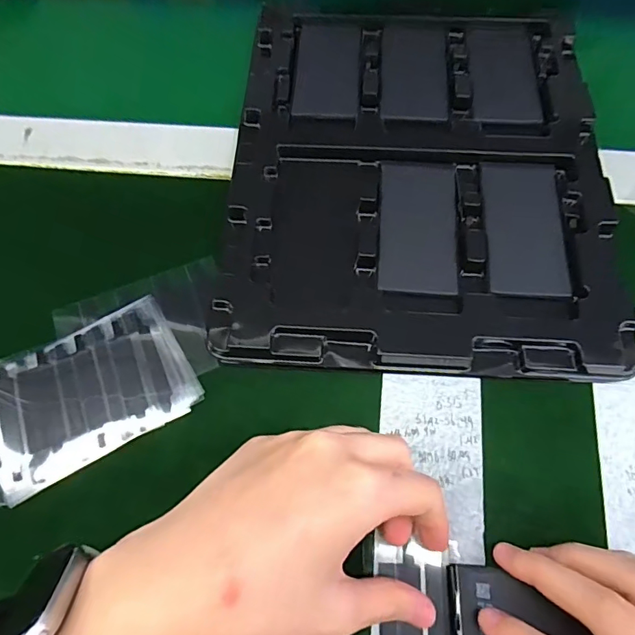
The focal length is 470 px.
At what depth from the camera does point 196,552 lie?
0.162 m

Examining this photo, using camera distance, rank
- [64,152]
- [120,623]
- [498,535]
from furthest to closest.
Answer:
[64,152], [498,535], [120,623]

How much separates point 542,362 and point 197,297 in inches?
7.45

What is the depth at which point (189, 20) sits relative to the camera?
482 mm

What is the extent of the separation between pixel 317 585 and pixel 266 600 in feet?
0.069

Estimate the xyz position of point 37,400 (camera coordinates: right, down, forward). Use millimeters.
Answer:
(-148, 44, 251)

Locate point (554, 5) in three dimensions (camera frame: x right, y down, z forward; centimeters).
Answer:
(21.7, -28.5, 43.8)

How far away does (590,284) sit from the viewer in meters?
0.250

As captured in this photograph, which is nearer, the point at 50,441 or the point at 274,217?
the point at 50,441

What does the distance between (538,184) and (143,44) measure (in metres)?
0.416

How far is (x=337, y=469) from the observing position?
0.578ft

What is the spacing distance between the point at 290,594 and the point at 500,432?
0.132 meters

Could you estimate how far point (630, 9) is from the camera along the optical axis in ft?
1.443

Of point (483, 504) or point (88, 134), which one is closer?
point (483, 504)

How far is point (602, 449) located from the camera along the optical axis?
0.234 m

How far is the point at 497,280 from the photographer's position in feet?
0.846

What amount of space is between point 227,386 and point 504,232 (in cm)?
17.7

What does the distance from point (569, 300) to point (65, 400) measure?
0.885ft

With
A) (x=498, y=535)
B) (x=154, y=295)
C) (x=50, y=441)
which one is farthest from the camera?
(x=154, y=295)

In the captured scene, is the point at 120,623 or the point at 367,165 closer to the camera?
the point at 120,623

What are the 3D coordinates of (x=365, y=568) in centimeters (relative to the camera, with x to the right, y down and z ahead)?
(2.2, 11.5, 21.5)

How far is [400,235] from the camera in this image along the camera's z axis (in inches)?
10.69

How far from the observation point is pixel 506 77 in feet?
1.050
